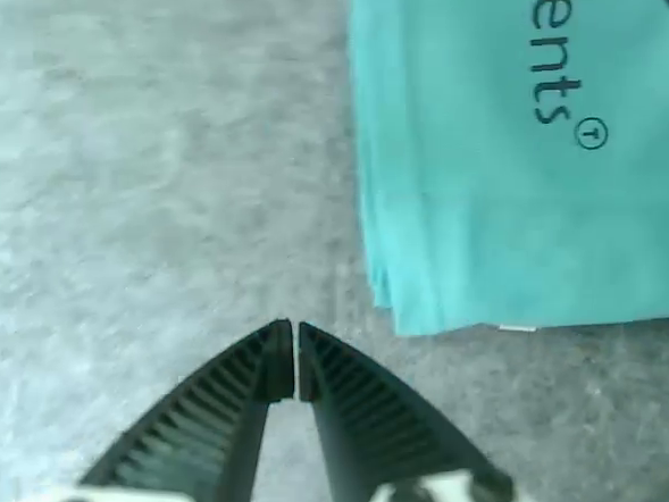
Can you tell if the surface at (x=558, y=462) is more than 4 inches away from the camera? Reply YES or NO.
YES.
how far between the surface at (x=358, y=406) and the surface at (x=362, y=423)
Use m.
0.005
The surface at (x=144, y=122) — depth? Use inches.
7.8
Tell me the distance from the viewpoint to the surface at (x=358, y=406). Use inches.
4.1
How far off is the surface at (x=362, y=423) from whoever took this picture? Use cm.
9.8
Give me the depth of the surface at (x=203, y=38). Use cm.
19.2
